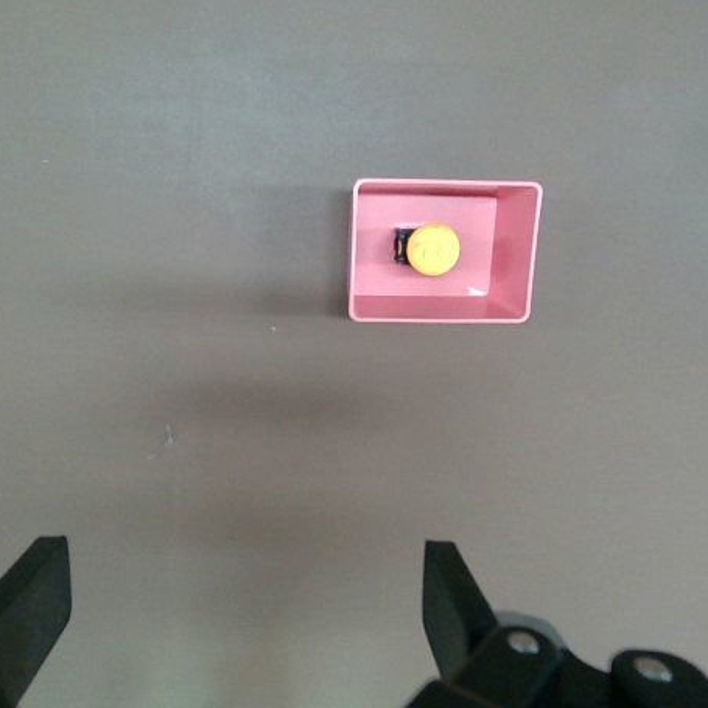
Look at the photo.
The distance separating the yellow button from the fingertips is three hundred thirty-one millimetres.
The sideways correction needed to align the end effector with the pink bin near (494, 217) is one hundred ninety-two millimetres to the right.
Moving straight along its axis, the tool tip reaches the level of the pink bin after three hundred seventy-nine millimetres.
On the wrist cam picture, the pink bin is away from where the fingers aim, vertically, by one hundred twenty-two millimetres up.
